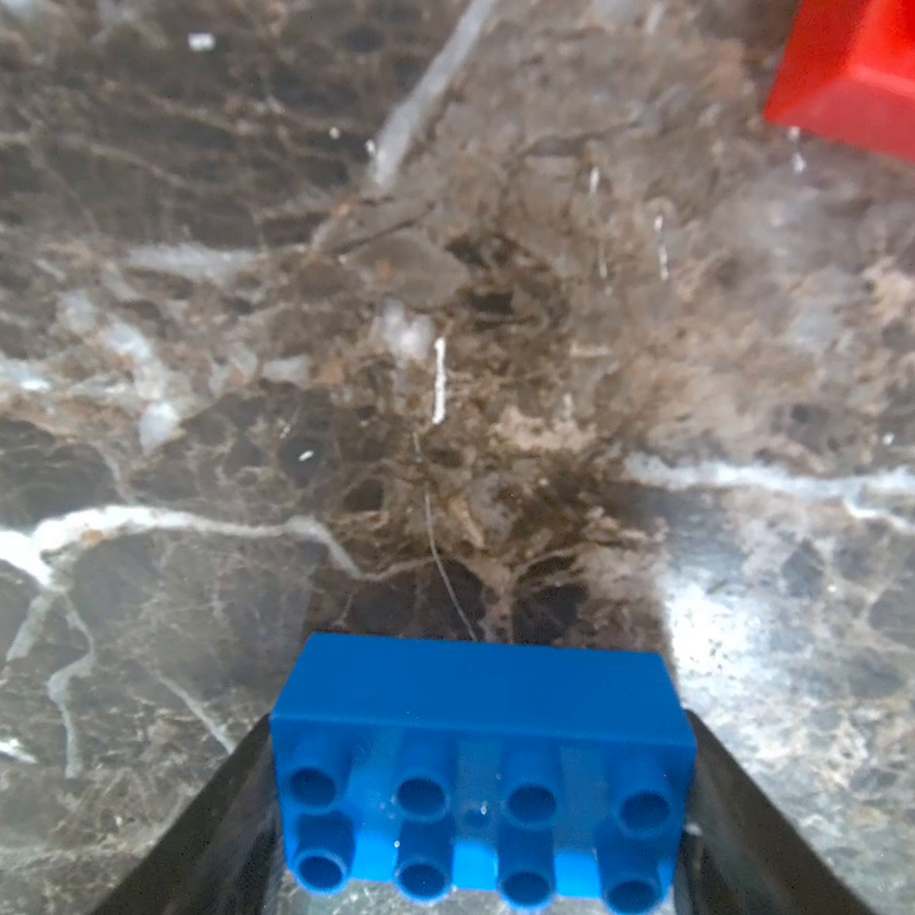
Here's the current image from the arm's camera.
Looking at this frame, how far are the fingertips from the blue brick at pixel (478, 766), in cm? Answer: 1.7 cm.
